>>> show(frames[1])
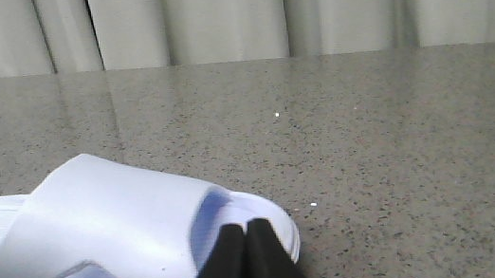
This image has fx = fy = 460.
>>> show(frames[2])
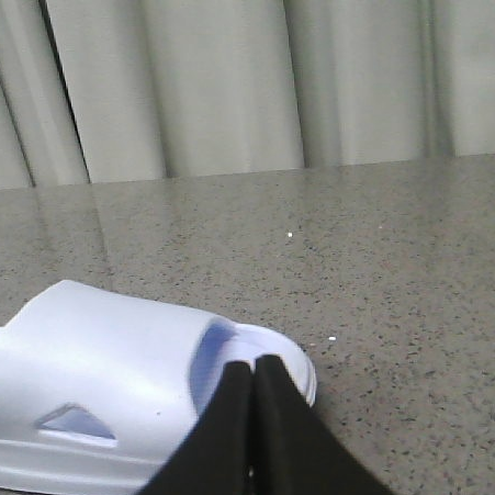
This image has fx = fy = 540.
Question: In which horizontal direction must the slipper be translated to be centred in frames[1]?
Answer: Right.

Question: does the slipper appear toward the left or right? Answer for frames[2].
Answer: Left.

